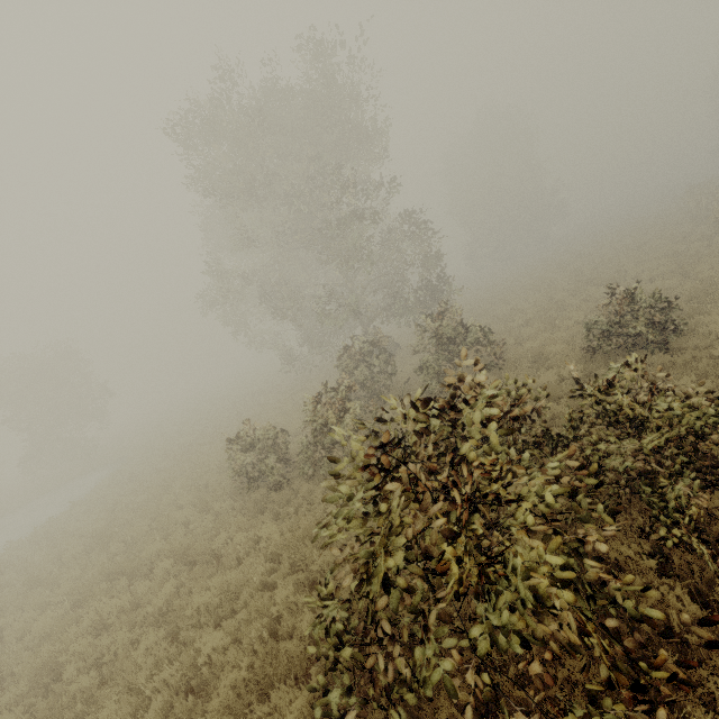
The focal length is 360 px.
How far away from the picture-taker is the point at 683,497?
411cm

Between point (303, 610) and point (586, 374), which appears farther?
point (586, 374)

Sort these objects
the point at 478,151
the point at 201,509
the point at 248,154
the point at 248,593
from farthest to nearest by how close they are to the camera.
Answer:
the point at 478,151, the point at 248,154, the point at 201,509, the point at 248,593

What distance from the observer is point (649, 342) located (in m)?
9.67

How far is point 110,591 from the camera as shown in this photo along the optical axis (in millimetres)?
9094

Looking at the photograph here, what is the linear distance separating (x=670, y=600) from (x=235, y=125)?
20.7 meters

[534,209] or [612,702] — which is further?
[534,209]

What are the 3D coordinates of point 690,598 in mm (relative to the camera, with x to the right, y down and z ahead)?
(3933, 2838, 4273)

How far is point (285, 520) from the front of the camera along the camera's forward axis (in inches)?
357

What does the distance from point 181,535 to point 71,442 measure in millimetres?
27440

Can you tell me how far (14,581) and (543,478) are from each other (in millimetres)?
17941

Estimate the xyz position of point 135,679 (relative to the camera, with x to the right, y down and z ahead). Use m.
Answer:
(-3.67, 5.23, 5.89)

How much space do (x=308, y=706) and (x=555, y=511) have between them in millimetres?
4266

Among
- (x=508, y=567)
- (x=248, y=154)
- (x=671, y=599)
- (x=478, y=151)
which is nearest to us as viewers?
(x=508, y=567)

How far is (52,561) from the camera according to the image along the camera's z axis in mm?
13125

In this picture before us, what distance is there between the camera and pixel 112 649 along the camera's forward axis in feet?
22.6

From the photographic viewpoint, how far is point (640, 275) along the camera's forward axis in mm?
15758

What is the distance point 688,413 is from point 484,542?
10.3 ft

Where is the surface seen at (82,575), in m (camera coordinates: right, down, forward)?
(-8.53, 6.66, 11.08)

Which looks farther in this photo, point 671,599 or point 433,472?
point 671,599

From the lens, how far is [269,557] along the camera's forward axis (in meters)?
8.11
